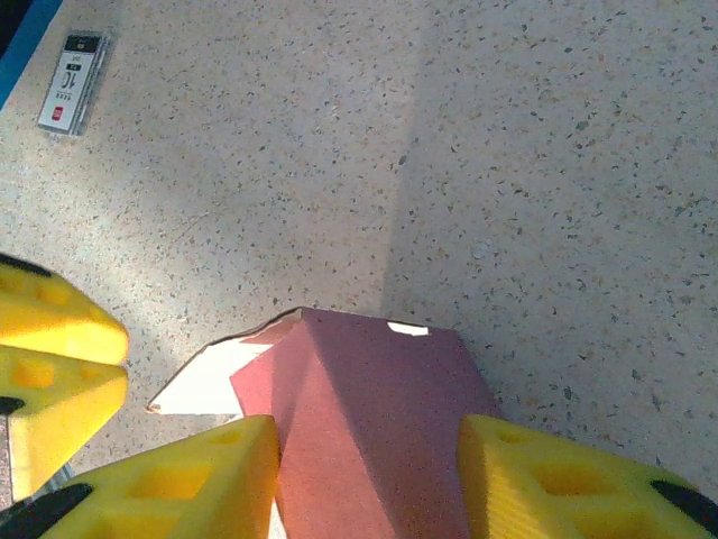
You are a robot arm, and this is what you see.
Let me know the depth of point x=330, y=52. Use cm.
About 26 cm.
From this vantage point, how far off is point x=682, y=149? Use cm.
About 18 cm from the camera.
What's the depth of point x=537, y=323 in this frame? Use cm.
The depth is 19 cm.
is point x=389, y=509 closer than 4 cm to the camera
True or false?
False.
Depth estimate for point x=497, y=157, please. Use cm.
21 cm.
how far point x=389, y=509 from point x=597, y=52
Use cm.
Around 21 cm.
